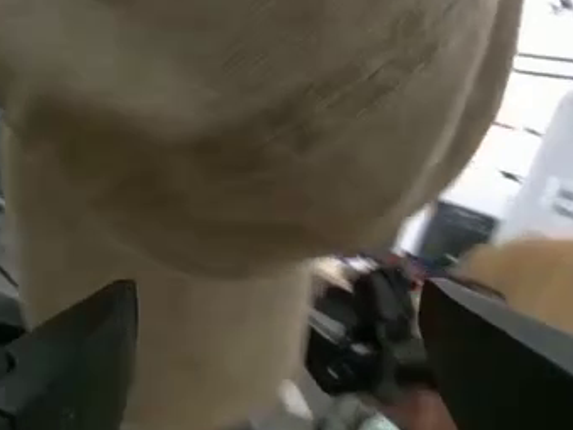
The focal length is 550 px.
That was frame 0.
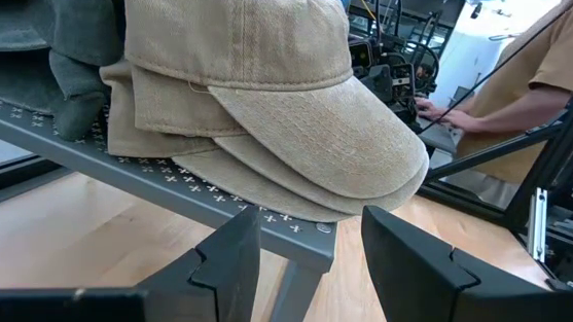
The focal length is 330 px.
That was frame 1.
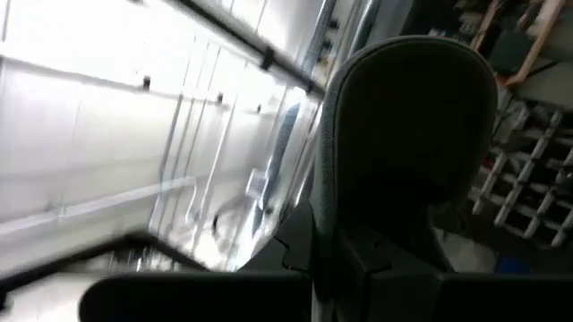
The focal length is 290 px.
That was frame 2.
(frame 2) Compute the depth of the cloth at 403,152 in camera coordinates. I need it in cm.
12.8
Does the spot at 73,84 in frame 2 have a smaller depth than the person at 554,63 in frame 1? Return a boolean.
false
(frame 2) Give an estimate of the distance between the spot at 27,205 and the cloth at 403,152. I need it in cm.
239.3
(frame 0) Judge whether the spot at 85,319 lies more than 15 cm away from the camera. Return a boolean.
false
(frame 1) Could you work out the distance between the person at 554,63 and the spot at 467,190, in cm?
36.6
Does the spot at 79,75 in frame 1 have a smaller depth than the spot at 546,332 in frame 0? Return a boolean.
false
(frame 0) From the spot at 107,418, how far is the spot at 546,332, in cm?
6.8
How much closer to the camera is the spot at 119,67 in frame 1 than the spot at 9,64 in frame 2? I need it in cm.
130.7
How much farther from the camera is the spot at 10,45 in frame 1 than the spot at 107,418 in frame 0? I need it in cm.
11.6
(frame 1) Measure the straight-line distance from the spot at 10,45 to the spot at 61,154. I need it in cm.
7.6
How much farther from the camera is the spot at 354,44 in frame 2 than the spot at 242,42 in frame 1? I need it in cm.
454.6
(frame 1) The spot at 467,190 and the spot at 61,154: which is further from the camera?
spot at 467,190
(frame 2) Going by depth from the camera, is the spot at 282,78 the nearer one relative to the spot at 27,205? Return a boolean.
false
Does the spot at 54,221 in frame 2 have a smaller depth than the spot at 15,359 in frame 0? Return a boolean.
false
